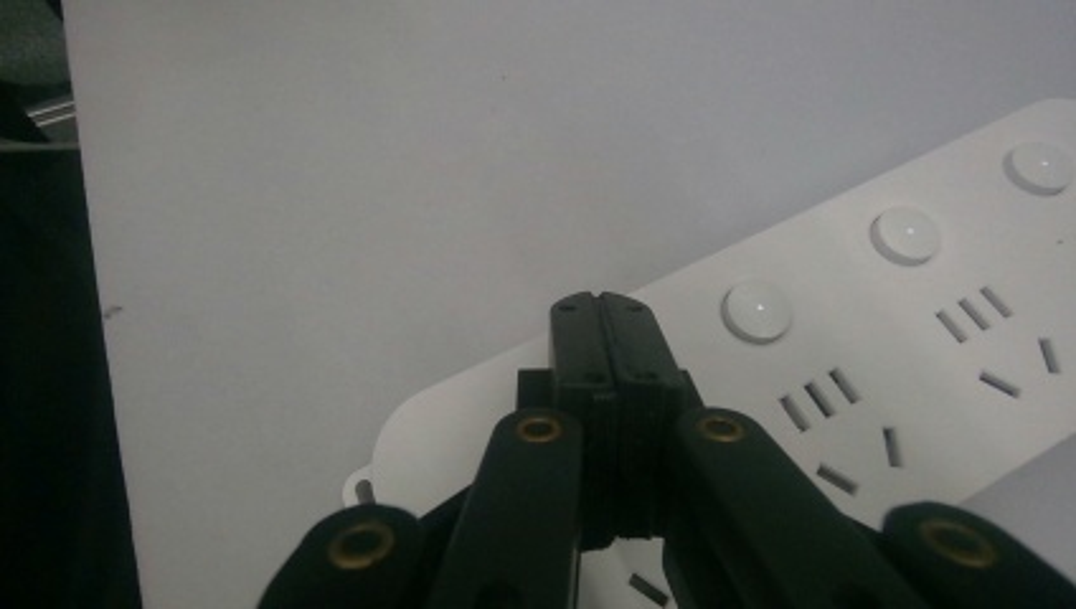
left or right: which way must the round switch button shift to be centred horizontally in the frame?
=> left
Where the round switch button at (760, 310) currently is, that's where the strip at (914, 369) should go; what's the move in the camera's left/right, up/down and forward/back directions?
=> left: 3.0 cm / up: 1.2 cm / forward: 0.5 cm
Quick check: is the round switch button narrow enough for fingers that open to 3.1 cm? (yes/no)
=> yes
